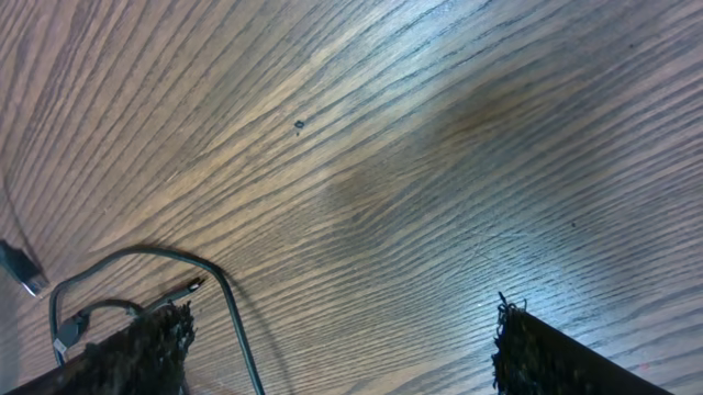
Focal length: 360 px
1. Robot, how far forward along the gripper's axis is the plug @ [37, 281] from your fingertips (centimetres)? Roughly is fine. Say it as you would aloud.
sixteen centimetres
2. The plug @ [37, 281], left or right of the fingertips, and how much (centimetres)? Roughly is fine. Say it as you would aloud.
left by twenty-six centimetres
